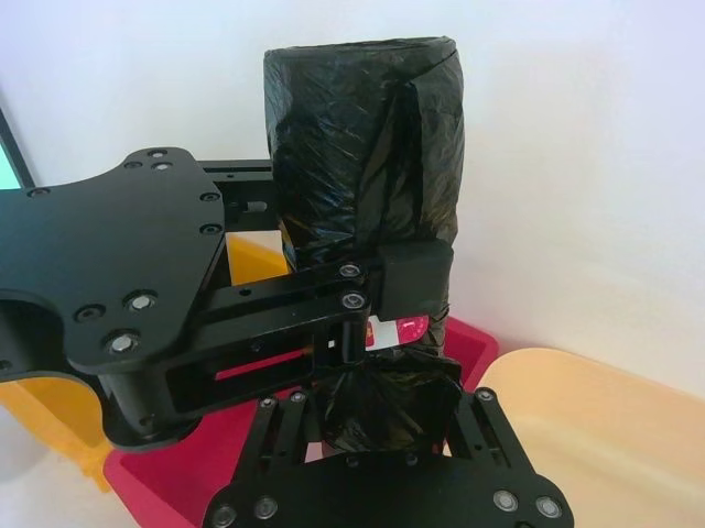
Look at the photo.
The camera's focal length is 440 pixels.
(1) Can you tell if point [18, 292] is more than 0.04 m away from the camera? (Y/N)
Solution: Y
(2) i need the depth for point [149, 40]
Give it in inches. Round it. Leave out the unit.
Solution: 17
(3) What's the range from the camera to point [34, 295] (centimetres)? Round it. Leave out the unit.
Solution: 8
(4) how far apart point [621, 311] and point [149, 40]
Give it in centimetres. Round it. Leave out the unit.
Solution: 48
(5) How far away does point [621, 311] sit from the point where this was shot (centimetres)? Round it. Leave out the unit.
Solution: 30
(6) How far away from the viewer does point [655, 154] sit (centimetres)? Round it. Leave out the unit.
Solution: 25
